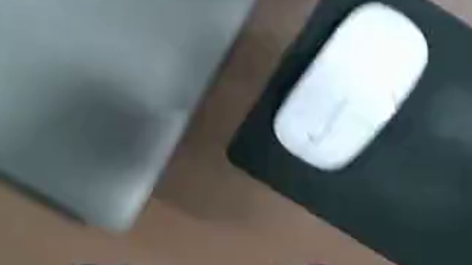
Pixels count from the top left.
If the white mouse slid sideways at a constant speed, which way, left or right, would get it out of the photo sooner? Return JSON.
=> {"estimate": "right"}
If one arm comes in from the left edge of the photo and another from the right, which arm is farther from the white mouse, left or right? Return JSON.
=> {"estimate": "left"}
